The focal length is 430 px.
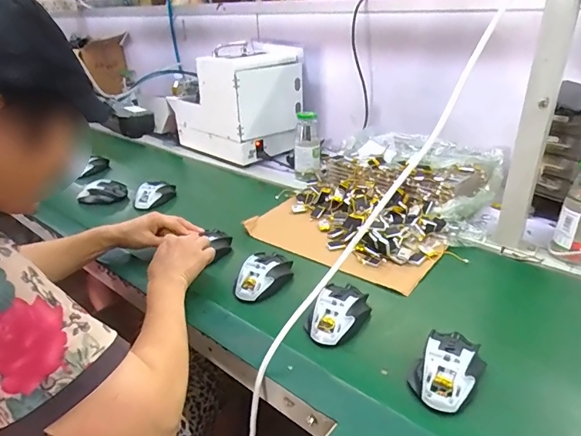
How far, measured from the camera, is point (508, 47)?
3.274ft

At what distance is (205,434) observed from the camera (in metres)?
0.689

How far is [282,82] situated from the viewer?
1084 mm

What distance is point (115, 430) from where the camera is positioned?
1.379 feet

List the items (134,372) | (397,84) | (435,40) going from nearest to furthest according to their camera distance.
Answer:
(134,372) < (435,40) < (397,84)

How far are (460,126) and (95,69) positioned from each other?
1.289 meters

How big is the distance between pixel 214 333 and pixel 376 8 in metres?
0.842

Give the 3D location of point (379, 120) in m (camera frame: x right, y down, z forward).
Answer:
(0.233, -0.255, 1.123)

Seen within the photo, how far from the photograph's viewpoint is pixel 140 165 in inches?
54.57

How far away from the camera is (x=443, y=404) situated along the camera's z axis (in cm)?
47.1

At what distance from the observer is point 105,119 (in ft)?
1.812

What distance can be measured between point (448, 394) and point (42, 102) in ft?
1.811

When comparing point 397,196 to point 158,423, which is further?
point 397,196

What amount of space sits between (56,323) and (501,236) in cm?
68.6

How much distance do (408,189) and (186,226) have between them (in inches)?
16.96

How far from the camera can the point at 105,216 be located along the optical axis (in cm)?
101.2

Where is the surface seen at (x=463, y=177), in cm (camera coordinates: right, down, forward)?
(34.4, -8.0, 85.3)

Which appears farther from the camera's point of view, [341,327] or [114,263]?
[114,263]

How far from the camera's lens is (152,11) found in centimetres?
196.5

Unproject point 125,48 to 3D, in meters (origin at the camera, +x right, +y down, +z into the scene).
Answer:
(-0.616, -0.633, 1.605)

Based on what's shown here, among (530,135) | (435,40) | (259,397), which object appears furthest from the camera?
(435,40)

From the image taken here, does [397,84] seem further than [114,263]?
Yes

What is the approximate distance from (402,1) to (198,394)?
97.4cm
